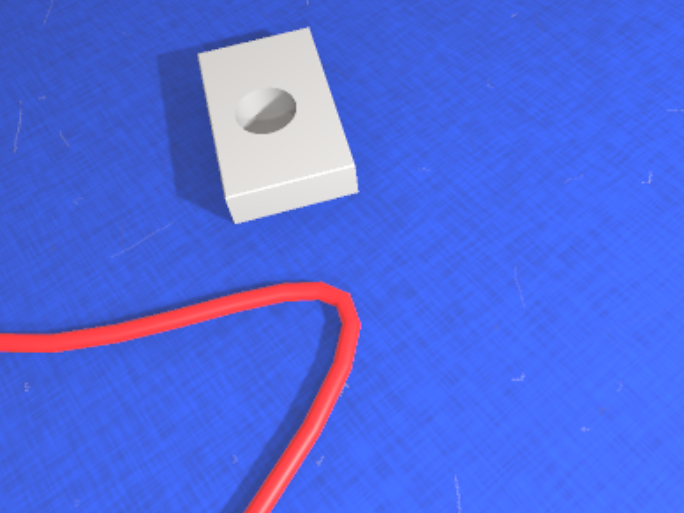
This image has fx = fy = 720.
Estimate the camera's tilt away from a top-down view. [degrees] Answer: about 31 degrees
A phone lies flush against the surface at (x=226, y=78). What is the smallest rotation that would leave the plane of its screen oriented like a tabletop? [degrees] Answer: about 0 degrees
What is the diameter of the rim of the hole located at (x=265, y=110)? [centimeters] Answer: about 2 centimeters
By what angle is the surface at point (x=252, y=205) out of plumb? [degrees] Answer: about 0 degrees
